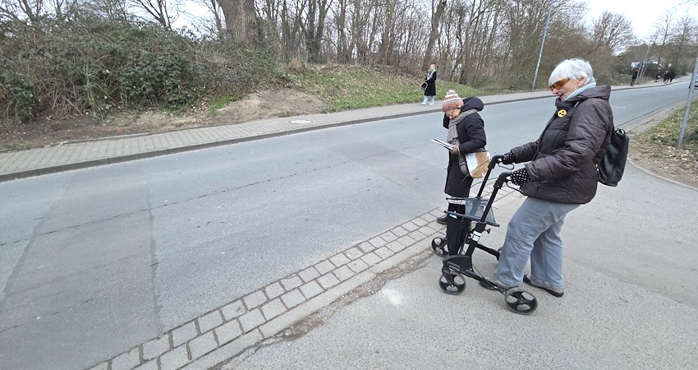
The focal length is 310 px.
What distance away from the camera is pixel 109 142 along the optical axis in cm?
768

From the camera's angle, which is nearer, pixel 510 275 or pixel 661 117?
pixel 510 275

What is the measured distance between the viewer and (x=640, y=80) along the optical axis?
1823 inches

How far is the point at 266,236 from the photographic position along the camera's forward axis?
12.2 feet

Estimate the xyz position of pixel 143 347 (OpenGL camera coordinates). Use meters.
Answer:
(-1.51, -1.19, -2.27)

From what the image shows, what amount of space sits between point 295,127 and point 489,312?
793 centimetres

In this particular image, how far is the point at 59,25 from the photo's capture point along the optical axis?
9898mm

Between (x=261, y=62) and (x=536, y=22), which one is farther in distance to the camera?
(x=536, y=22)

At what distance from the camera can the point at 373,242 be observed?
356 cm

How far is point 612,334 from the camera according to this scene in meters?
2.33

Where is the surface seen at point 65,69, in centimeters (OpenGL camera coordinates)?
(-817, 332, -891)

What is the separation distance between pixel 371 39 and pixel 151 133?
15.3m

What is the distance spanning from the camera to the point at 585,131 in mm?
2025

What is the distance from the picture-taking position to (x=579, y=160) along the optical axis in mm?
2033

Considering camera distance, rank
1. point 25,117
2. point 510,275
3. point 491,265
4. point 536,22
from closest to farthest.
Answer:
1. point 510,275
2. point 491,265
3. point 25,117
4. point 536,22

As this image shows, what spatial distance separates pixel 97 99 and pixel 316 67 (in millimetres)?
9926

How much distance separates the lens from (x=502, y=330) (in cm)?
239

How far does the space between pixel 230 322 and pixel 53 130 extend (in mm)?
9267

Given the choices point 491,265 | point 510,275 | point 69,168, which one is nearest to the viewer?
point 510,275

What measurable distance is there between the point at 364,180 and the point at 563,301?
3353 millimetres

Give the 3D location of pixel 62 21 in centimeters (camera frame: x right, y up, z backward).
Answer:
(-927, 528, -1002)

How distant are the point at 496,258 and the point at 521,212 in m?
0.93

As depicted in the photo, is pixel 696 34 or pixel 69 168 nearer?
pixel 69 168
